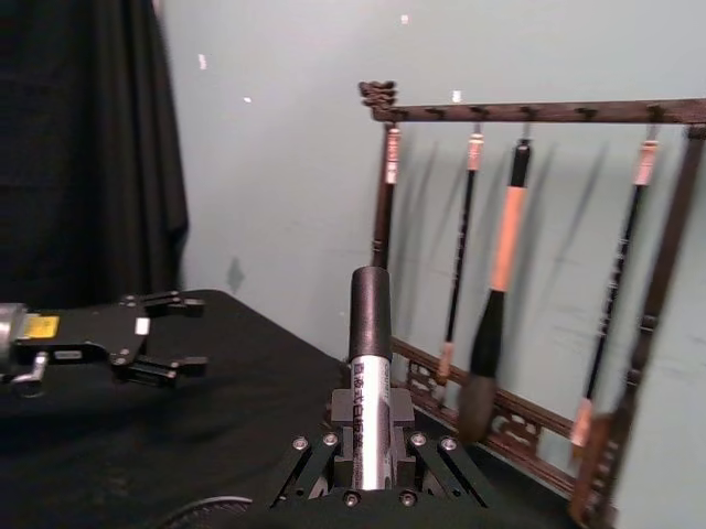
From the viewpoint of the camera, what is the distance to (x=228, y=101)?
2.613 feet

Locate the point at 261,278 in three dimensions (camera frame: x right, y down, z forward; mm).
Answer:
(-159, 24, 782)

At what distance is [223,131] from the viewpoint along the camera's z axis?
82.5 cm

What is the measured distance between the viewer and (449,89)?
445 millimetres

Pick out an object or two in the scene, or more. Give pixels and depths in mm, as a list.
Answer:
- barrel [371, 330]: 164 mm

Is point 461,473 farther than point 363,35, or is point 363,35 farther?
point 363,35

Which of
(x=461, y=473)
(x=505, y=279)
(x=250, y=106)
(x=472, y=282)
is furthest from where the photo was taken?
(x=250, y=106)

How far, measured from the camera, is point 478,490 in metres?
0.118

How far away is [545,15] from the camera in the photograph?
363 mm

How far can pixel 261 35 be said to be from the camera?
689 mm

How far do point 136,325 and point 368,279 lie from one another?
29.7cm

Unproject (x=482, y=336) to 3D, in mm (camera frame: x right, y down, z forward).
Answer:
(107, 58, 350)

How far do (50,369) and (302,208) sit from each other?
39.9 centimetres

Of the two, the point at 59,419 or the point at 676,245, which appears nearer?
the point at 676,245

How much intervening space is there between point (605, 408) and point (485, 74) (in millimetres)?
318

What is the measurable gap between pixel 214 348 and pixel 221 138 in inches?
16.49

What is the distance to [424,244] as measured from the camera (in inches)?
19.27

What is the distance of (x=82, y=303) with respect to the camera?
3.115ft
